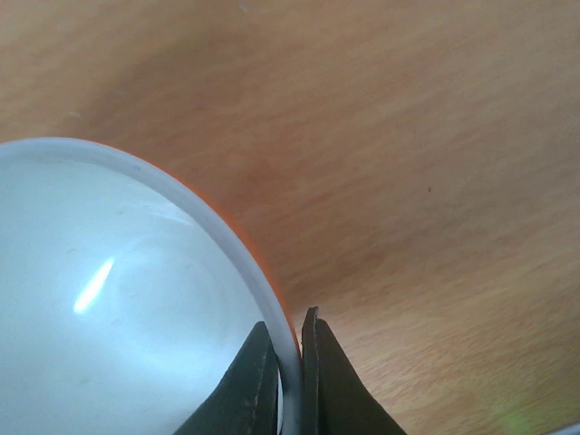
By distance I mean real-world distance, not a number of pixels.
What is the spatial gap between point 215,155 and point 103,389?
95 millimetres

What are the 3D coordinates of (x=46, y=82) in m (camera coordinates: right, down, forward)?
(-0.094, -0.052, 0.138)

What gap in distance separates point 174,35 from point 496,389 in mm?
189

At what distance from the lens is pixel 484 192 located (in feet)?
0.448

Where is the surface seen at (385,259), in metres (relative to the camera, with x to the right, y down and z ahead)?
(0.039, 0.018, 0.140)

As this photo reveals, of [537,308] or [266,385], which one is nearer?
[266,385]

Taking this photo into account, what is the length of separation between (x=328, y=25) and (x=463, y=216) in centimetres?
8.9

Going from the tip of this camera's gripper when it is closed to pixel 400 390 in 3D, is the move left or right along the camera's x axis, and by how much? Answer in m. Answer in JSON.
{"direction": "right", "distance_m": 0.045}

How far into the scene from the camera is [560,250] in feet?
0.451

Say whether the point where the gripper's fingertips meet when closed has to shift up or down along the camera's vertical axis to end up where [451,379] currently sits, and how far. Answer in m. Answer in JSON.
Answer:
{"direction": "down", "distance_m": 0.033}

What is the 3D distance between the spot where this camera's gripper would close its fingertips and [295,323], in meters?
0.049

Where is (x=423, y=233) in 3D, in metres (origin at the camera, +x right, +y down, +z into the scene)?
(0.053, 0.007, 0.139)

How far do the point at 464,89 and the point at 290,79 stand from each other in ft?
0.216

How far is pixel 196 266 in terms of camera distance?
12.6cm

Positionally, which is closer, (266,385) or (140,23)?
(266,385)

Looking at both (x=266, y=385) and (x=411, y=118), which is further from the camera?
(x=411, y=118)

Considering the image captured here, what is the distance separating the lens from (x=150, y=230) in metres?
0.123

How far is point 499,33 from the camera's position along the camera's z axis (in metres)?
0.131

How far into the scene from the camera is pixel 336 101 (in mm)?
135

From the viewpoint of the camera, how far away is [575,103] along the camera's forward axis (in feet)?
0.435

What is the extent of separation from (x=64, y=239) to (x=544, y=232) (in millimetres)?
176

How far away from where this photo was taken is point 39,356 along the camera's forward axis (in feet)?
0.409

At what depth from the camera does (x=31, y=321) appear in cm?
12.4

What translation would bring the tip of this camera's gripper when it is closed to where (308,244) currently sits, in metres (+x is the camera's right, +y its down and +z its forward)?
(0.008, -0.022, 0.045)

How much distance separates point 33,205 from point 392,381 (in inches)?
5.69
